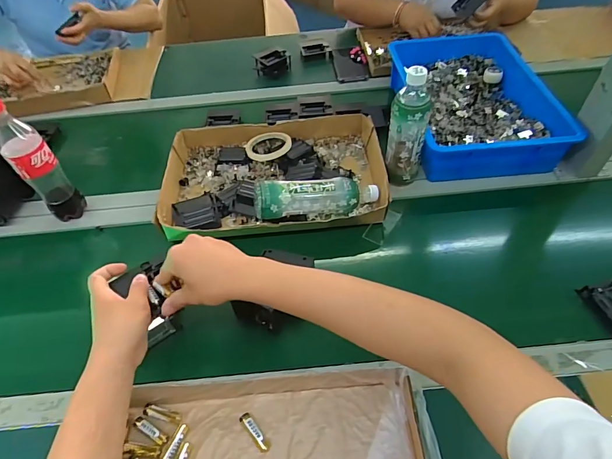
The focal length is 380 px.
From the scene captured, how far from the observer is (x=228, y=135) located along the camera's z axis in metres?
0.840

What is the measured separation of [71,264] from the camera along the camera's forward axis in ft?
2.565

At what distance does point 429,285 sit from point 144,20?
1.304m

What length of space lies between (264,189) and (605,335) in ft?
1.788

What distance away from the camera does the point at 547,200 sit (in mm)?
833

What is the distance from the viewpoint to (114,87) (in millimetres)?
1037

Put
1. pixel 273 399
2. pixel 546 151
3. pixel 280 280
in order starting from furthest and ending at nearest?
pixel 546 151 → pixel 273 399 → pixel 280 280

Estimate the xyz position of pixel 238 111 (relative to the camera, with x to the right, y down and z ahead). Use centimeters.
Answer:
(-16.2, -28.5, 92.1)

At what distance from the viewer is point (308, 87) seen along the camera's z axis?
3.265ft

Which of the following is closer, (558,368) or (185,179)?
(558,368)

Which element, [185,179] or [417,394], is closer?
[417,394]

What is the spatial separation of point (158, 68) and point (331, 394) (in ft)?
3.408

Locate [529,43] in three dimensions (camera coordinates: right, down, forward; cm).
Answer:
(68.0, -56.7, 116.2)

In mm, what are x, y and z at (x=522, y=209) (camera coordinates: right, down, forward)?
(513, -48, 905)

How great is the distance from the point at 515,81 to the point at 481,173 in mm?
300

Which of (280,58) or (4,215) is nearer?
(4,215)

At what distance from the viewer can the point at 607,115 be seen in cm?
64.8

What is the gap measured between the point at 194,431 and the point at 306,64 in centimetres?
96.5

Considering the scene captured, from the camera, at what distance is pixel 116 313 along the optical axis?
0.451 m

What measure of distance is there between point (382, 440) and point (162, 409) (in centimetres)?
28.4

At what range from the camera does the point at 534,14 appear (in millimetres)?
1195

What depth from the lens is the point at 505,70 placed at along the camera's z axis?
893 millimetres

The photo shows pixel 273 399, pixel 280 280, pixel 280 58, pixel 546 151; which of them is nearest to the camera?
pixel 280 280
